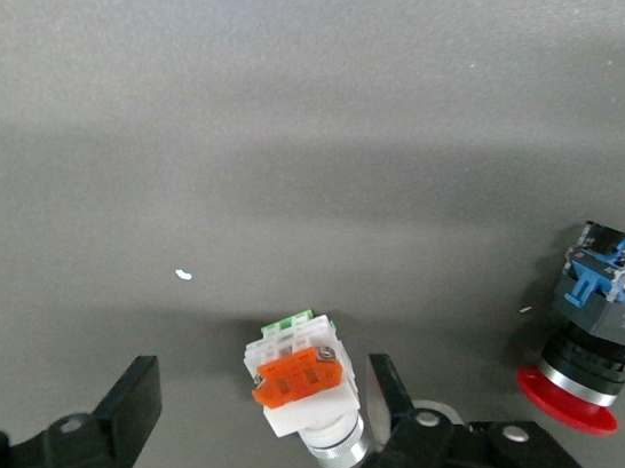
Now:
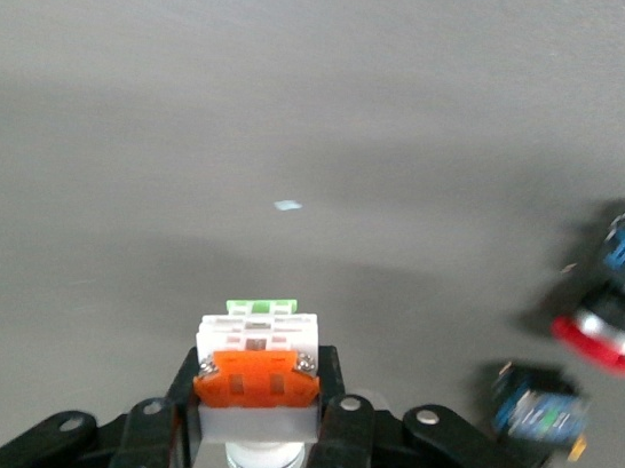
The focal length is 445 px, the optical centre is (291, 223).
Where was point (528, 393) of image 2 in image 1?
hidden
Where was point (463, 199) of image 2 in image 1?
[392, 243]
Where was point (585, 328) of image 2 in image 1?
[552, 382]
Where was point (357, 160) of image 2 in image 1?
[261, 209]
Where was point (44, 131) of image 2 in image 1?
out of view
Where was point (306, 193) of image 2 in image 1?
[205, 254]
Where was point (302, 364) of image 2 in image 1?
moved
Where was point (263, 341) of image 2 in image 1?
moved
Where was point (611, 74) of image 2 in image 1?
[541, 84]
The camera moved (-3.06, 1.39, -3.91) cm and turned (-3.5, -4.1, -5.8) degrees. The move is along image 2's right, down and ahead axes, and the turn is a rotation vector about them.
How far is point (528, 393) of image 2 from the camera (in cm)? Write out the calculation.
Match in image 1: hidden, so can't triangulate
Depth: about 22.8 cm
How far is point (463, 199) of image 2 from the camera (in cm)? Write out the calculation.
Match in image 1: (392, 243)
Lens distortion: small
Corrected for the turn = (392, 243) rotated by (3.5, 4.1, 5.8) degrees = (425, 228)
Disparity in x = 425 - 463 = -38 px
Pixels from centre = 425 - 291 = 134 px
Depth = (focal length * move right - pixels from centre * move ahead) / disparity = (445 * (-3.06) - 134 * (-3.91)) / (-38) = (-1361.7 - (-523.94)) / (-38) = -837.76 / (-38) = 22.0 cm
